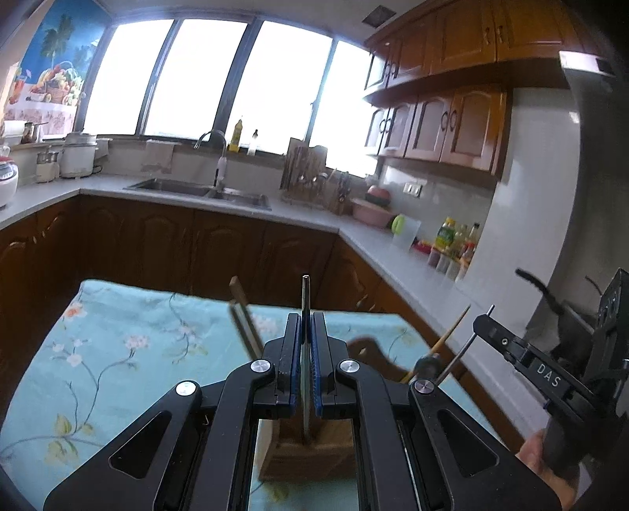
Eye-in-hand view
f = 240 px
What distance separates the spot at pixel (108, 142) from the spot at pixel (488, 285) in cm? -> 233.3 cm
I need to know which of the spot at pixel (488, 285) and the spot at pixel (441, 166) is farther from the camera. -> The spot at pixel (441, 166)
At what distance from the camera does the spot at pixel (114, 262) appear in cm? -> 102.7 cm
Could you estimate how far the spot at pixel (108, 142) is from the camera in cm? -> 118.9 cm
the spot at pixel (177, 181) vs the spot at pixel (458, 294), which is further away -> The spot at pixel (177, 181)
How far off is the spot at pixel (458, 294) from the spot at pixel (114, 262) in cm? -> 162.0 cm
